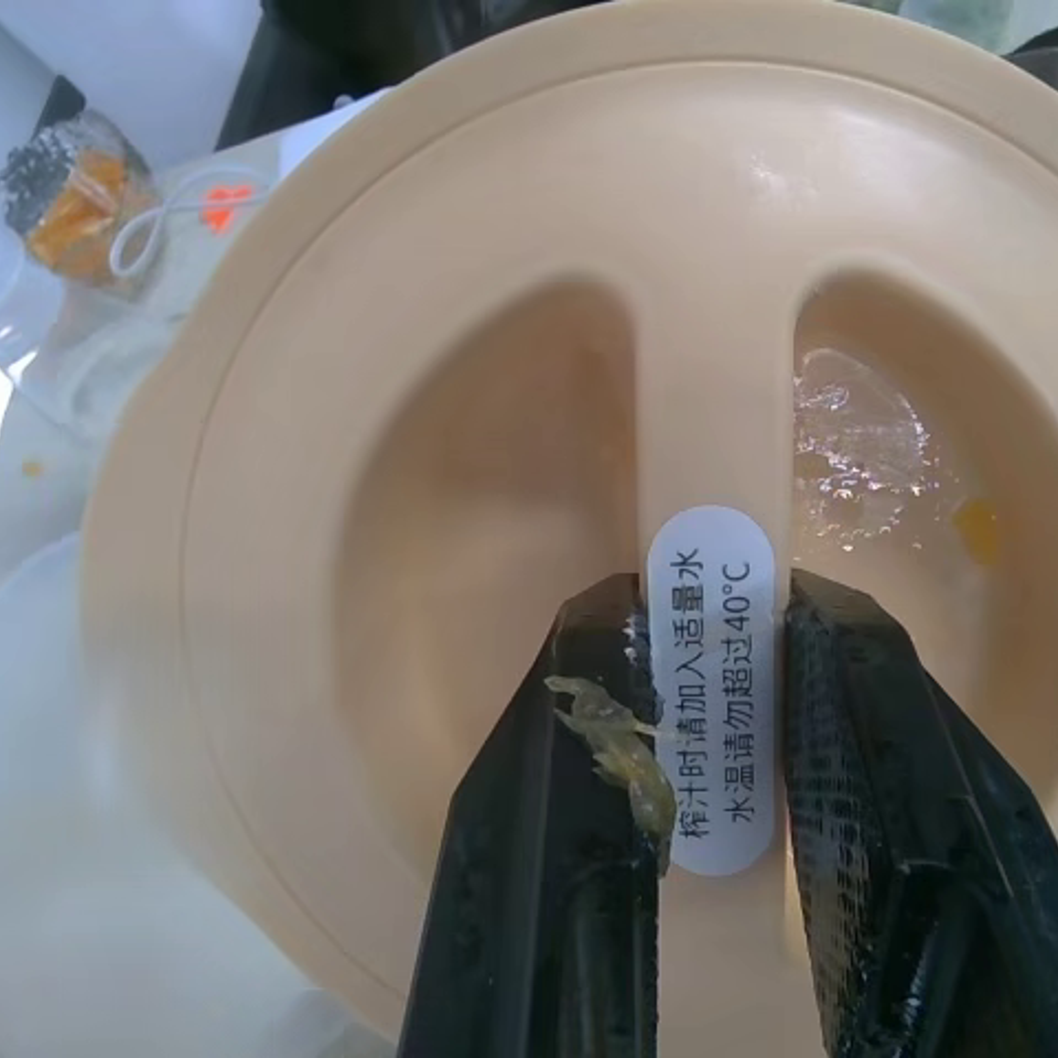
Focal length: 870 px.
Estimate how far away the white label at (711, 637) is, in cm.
9.5
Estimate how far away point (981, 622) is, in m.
0.11
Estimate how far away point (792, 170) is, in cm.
9.4
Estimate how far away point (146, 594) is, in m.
0.10
